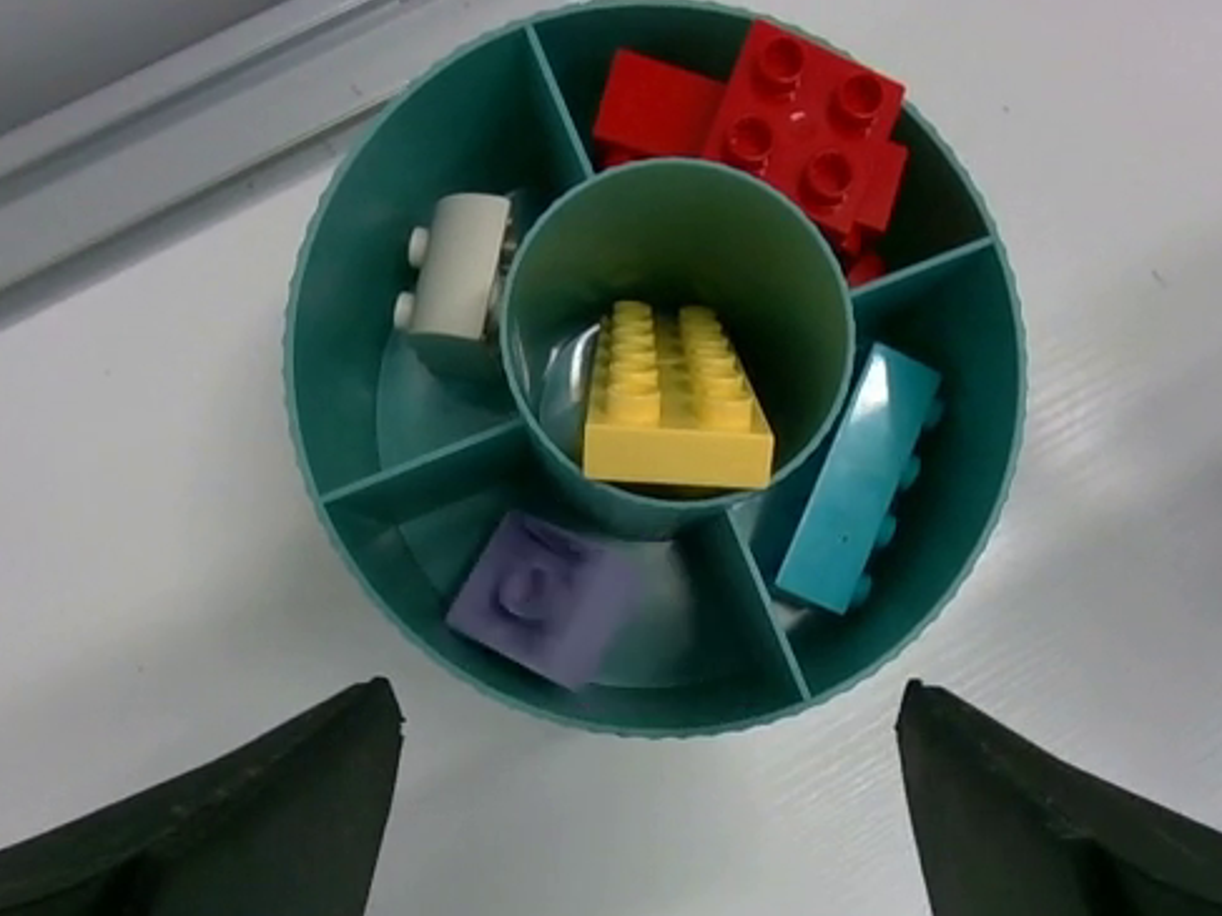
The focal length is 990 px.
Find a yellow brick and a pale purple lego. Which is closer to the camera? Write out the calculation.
Yellow brick: pixel (671, 407), depth ~ 17.7 cm
Pale purple lego: pixel (548, 596), depth ~ 22.9 cm
Compare the depths: 17.7 < 22.9
Closer to the camera: yellow brick
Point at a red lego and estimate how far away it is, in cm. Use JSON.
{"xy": [806, 119], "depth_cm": 18.4}
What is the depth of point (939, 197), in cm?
21.0
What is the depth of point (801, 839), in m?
0.290
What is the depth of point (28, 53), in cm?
28.0
